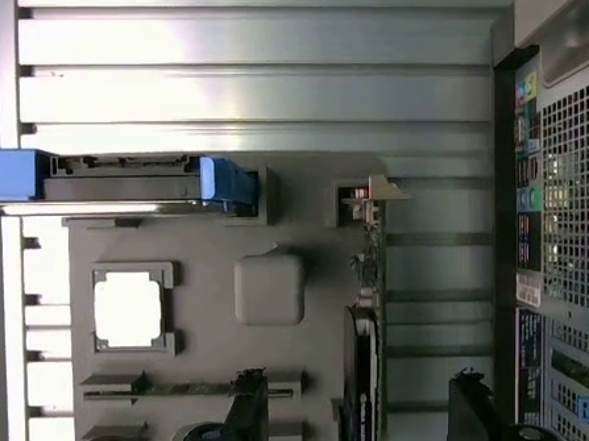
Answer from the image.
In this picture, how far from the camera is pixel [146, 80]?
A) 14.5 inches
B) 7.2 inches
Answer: A
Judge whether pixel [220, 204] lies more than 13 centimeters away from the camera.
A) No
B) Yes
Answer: B
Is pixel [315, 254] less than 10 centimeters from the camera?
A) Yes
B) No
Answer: B
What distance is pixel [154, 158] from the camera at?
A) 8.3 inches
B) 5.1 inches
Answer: A
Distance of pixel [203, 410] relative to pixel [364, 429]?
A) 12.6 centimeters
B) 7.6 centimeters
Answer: A
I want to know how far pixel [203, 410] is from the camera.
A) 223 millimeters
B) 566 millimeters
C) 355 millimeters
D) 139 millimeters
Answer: C
